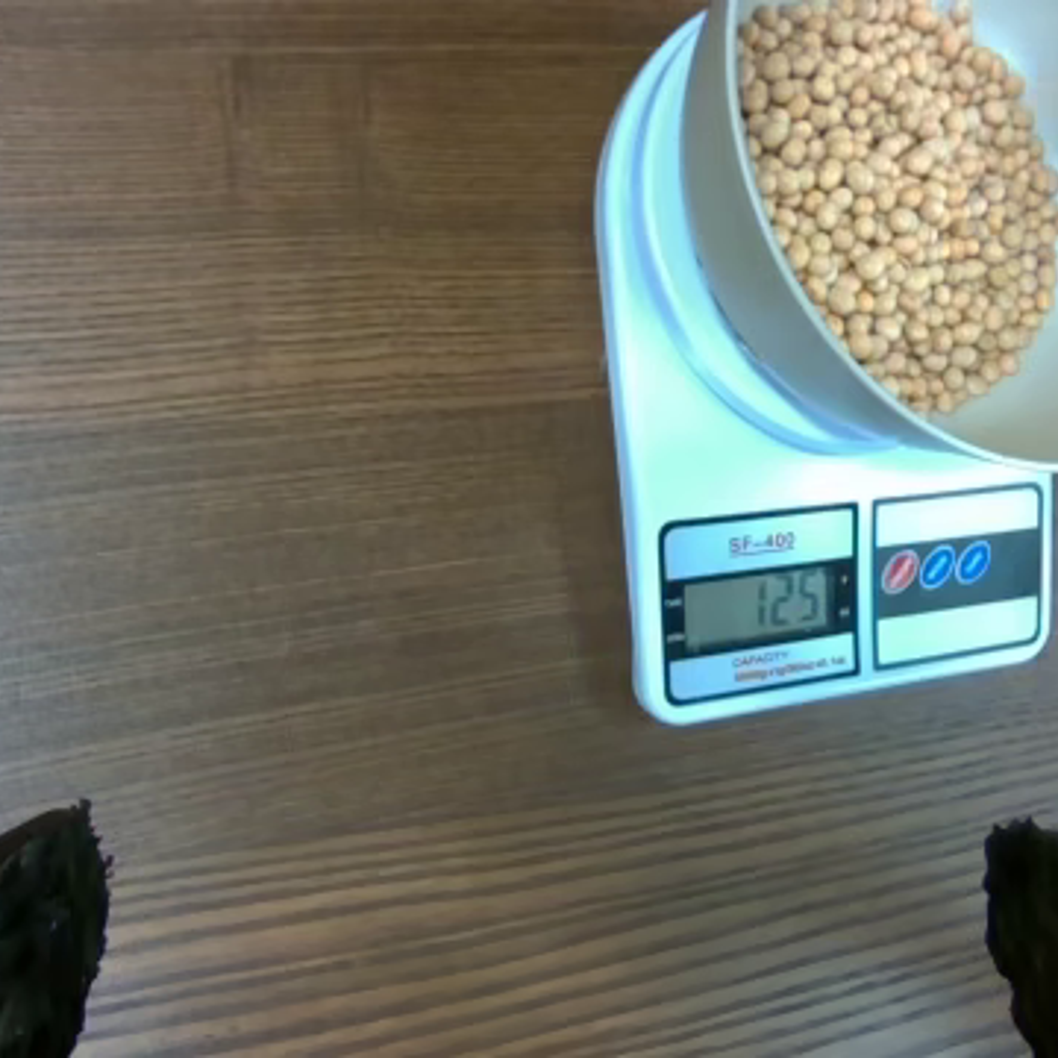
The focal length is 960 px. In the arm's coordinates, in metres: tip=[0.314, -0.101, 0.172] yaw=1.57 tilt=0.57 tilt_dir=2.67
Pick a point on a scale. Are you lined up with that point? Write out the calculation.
Scale: at (847, 603)
Where the gripper would land: (383, 676)
Error right in the picture ≈ 0.141 m
Error up in the picture ≈ 0.020 m
Picture right, in the arm's axes = (cos(yaw), sin(yaw)) = (cos(1.57), sin(1.57)) = (0.001, 1.000)
Picture up, in the arm's axes = (-sin(yaw), cos(yaw)) = (-1.000, 0.001)
Move = error right * picture right + error up * picture up = 0.141 * (0.001, 1.000) + 0.020 * (-1.000, 0.001) = (-0.020, 0.141) m
New position = tip + move = (0.314, -0.101) + (-0.020, 0.141) = (0.294, 0.040) m
Distance to move = sqrt((-0.020)^2 + 0.141^2) = 0.142 m
Lined up (within 0.02 m)? 0.142 >= 0.02, so no
